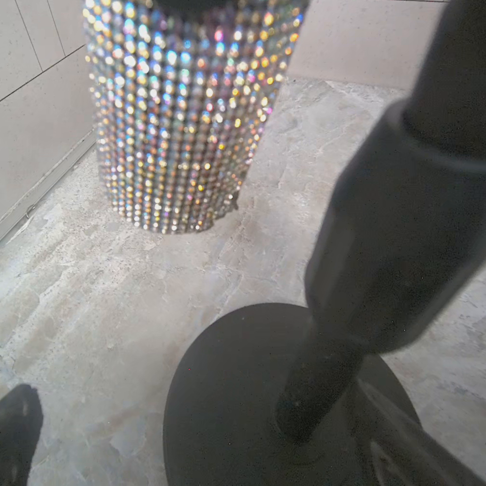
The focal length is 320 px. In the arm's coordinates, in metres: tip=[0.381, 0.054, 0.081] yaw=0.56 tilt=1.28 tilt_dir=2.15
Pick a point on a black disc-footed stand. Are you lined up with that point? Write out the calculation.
Black disc-footed stand: pixel (246, 384)
Spot straight below the gripper: (202, 447)
Gap right in the picture ≈ 0.020 m
Gap up in the picture ≈ 0.021 m
Picture right, in the arm's axes = (cos(yaw), sin(yaw)) = (cos(0.56), sin(0.56)) = (0.847, 0.531)
Picture up, in the arm's axes = (-sin(yaw), cos(yaw)) = (-0.531, 0.847)
Move = gap right × picture right + gap up × picture up = 0.020 × (0.847, 0.531) + 0.021 × (-0.531, 0.847) = (0.006, 0.028) m
Goal = tip + move = (0.381, 0.054) + (0.006, 0.028) = (0.387, 0.082) m
Distance to move = √(0.006² + 0.028²) = 0.029 m
Lined up (within 0.02 m)? 0.029 ≥ 0.02, so no
